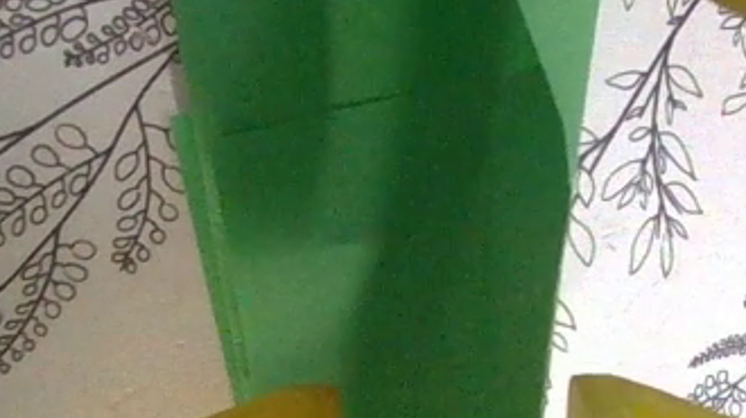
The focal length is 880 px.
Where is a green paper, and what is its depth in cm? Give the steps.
Pixel: (374, 134)
Endpoints: (189, 115), (585, 59)
Span in the image = √((585 − 189)² + (115 − 59)²) = 400 px
True span ≈ 5.0 cm
Depth = focal length × true span ÷ span in the image = 880 × 5.0 ÷ 400 = 11.0 cm
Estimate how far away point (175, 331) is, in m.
0.097
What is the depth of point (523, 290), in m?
0.113
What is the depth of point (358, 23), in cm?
10.2
